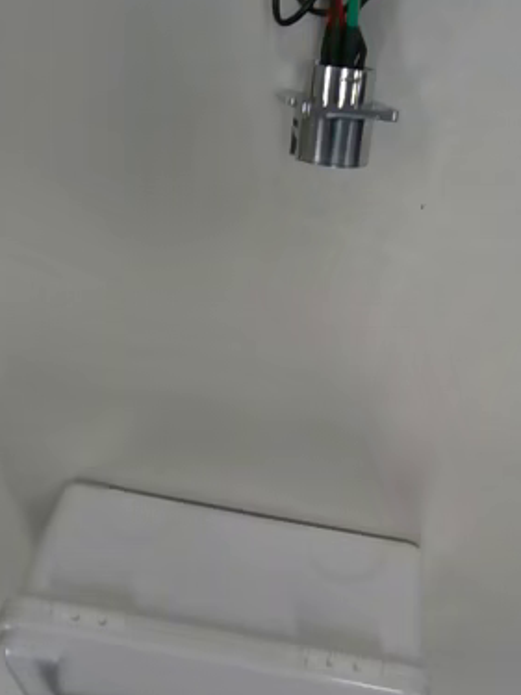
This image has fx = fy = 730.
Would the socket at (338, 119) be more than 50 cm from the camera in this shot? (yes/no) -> No.
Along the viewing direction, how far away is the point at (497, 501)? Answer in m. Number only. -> 0.375
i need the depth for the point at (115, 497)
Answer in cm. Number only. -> 43.6
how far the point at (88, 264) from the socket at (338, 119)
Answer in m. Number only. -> 0.137
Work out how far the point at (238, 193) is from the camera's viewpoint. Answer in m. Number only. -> 0.284
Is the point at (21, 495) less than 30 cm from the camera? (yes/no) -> No.
